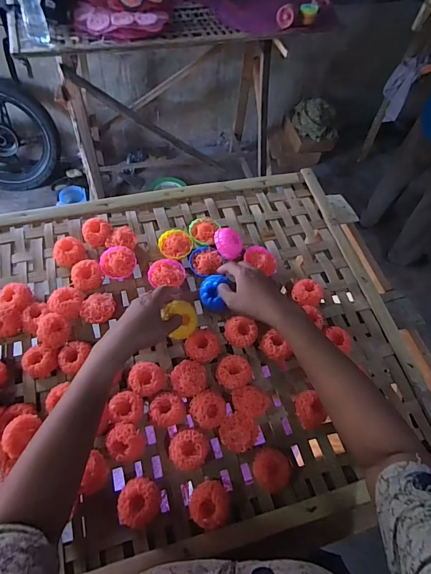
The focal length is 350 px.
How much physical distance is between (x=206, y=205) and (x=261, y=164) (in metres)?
1.219

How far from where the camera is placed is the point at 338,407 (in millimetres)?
442

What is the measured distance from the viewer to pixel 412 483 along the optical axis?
1.141 feet

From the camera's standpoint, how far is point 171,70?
191.0 centimetres

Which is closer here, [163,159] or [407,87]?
[407,87]

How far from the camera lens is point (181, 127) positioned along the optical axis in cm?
218.8

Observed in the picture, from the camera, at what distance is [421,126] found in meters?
1.541

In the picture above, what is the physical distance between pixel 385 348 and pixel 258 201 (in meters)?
0.375

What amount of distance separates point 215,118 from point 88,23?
108.7 cm

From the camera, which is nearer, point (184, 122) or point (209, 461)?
point (209, 461)

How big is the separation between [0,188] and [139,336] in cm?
205.7

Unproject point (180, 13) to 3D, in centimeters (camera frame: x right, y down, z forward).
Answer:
(-13.3, -103.8, 134.6)

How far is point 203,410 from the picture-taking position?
0.507 m

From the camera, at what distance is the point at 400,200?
1.832 metres

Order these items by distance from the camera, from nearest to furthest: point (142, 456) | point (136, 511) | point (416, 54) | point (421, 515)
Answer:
point (421, 515) < point (136, 511) < point (142, 456) < point (416, 54)

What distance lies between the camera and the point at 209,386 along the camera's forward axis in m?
0.545

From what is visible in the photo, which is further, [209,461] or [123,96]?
[123,96]

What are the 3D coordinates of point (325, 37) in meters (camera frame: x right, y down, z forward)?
(0.609, -1.390, 1.972)

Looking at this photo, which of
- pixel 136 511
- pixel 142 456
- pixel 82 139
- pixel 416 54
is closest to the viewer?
pixel 136 511

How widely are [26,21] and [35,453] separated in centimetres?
127.5

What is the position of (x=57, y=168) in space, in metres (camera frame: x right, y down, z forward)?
(-0.890, -0.667, 1.995)

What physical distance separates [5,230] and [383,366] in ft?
2.336

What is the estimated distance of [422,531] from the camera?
0.996ft
